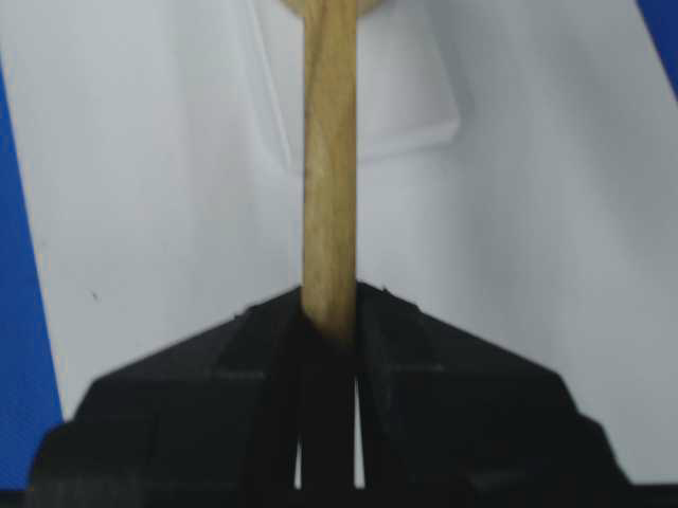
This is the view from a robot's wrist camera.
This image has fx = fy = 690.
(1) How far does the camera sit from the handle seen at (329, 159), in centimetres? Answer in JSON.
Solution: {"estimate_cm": 13.2}
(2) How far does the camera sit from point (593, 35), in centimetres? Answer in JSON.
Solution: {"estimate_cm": 25.8}
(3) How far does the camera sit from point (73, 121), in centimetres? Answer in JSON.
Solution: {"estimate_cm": 23.6}
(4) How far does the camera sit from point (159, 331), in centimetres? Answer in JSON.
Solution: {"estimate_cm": 22.0}
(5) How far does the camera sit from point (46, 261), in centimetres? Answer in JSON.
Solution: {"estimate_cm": 22.5}
